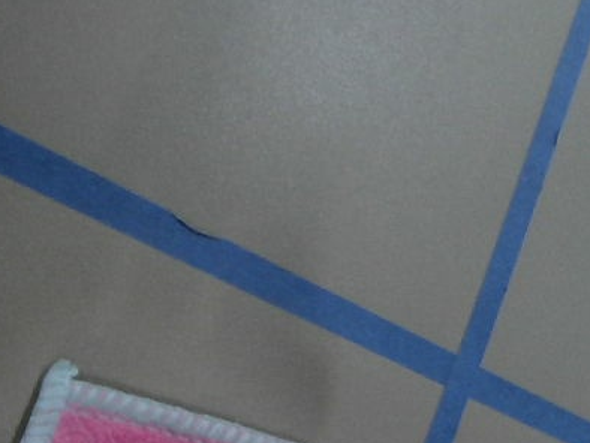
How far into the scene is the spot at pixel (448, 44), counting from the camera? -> 21.5 cm
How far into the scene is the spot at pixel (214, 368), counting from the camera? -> 17.8 cm
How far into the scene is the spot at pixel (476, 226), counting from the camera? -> 21.8 cm
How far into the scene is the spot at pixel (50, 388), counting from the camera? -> 15.7 cm
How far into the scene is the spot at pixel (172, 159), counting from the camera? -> 17.4 cm
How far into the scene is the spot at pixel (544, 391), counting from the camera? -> 23.0 cm
